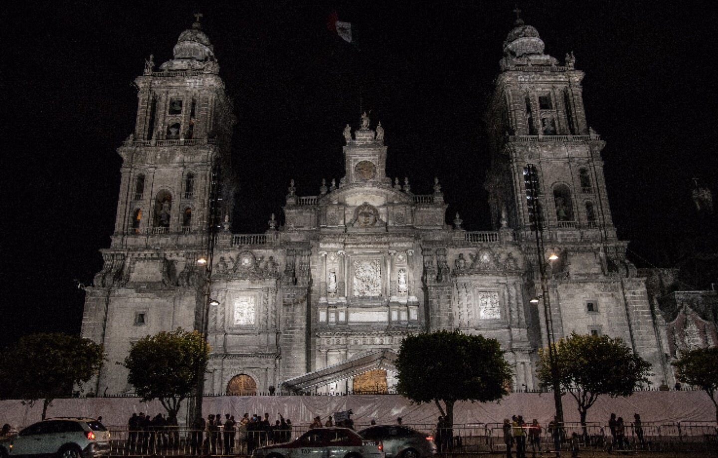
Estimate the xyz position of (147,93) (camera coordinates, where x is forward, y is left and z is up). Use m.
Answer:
(50.53, 18.06, 11.55)

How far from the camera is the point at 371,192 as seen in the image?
46688 mm

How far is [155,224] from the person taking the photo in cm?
4678

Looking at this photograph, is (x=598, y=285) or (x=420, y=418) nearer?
(x=420, y=418)

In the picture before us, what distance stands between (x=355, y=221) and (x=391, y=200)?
334 cm

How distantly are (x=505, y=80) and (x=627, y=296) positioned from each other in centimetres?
2029

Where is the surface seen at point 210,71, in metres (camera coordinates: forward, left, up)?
(50.72, 12.75, 13.47)

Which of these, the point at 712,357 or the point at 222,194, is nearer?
the point at 712,357

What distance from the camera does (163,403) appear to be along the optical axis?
30.5 meters

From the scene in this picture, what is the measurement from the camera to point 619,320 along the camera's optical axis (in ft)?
140

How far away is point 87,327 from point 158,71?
23.2 metres

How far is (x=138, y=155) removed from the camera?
4831 centimetres

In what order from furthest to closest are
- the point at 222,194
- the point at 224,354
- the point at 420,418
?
the point at 222,194 → the point at 224,354 → the point at 420,418

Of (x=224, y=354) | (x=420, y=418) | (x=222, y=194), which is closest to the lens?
(x=420, y=418)

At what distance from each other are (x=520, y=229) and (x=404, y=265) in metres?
9.52

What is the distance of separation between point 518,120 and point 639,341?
64.5ft

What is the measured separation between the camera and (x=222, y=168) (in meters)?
52.0

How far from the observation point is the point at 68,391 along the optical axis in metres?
39.4

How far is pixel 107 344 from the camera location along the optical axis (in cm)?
4197

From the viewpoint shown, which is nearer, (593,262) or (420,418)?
(420,418)

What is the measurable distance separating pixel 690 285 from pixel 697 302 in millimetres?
5022

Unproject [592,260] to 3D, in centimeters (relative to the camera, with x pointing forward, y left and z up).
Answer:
(4494, -1769, -236)

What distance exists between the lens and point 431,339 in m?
30.6
